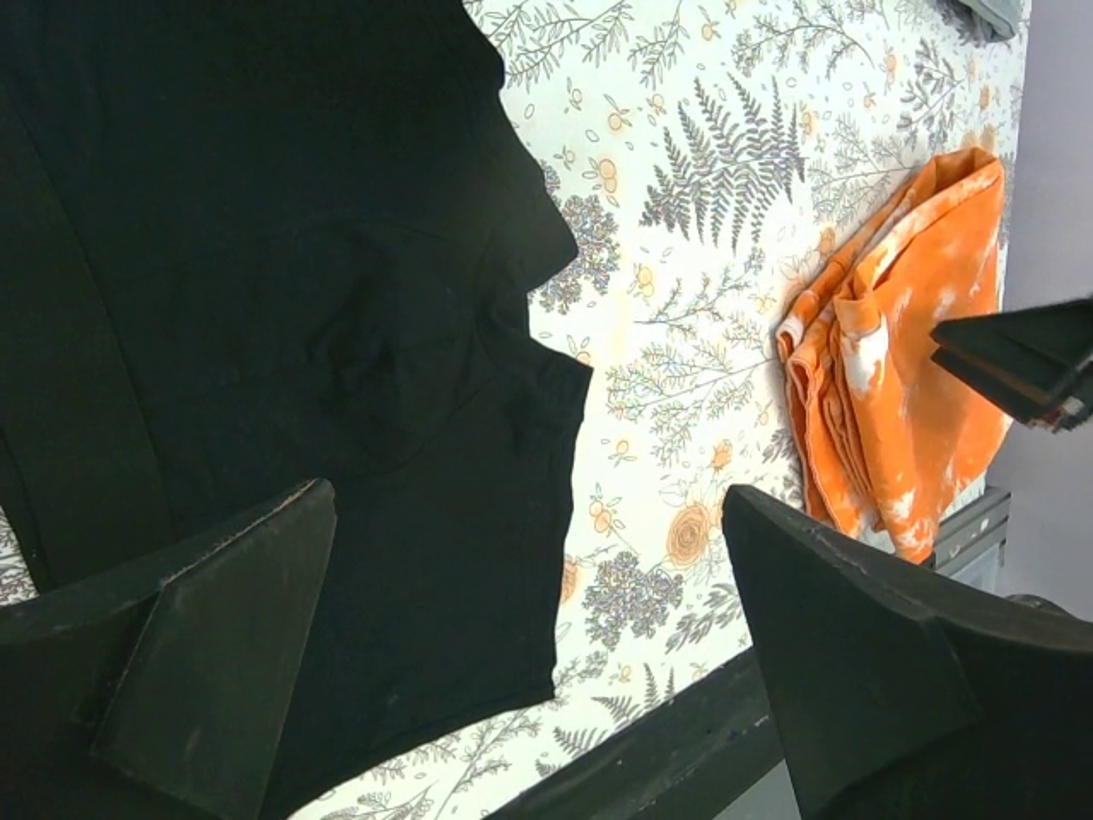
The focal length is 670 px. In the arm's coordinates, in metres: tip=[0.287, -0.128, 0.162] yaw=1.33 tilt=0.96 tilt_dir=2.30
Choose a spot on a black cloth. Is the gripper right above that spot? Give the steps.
Black cloth: at (316, 222)
Where the gripper would land: (306, 425)
Offset right in the image: about 0.005 m
Offset up in the image: about 0.074 m
Image right, in the arm's axes = (cos(yaw), sin(yaw)) = (cos(1.33), sin(1.33)) = (0.238, 0.971)
Image up, in the arm's axes = (-sin(yaw), cos(yaw)) = (-0.971, 0.238)
Move = offset right * image right + offset up * image up = 0.005 * (0.238, 0.971) + 0.074 * (-0.971, 0.238) = (-0.071, 0.022) m
Target = tip + move = (0.287, -0.128) + (-0.071, 0.022) = (0.216, -0.106) m
Length of the move = sqrt((-0.071)^2 + 0.022^2) = 0.074 m
Lined up (within 0.02 m)? 0.074 >= 0.02, so no
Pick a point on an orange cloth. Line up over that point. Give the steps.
Orange cloth: at (894, 436)
Where the gripper would land: (306, 425)
Offset right in the image: about 0.376 m
Offset up in the image: about -0.035 m
Image right, in the arm's axes = (cos(yaw), sin(yaw)) = (cos(1.33), sin(1.33)) = (0.238, 0.971)
Image up, in the arm's axes = (-sin(yaw), cos(yaw)) = (-0.971, 0.238)
Move = offset right * image right + offset up * image up = 0.376 * (0.238, 0.971) + (-0.035) * (-0.971, 0.238) = (0.123, 0.357) m
Target = tip + move = (0.287, -0.128) + (0.123, 0.357) = (0.410, 0.229) m
Length of the move = sqrt(0.123^2 + 0.357^2) = 0.378 m
Lined up already (within 0.02 m)? 0.378 >= 0.02, so no
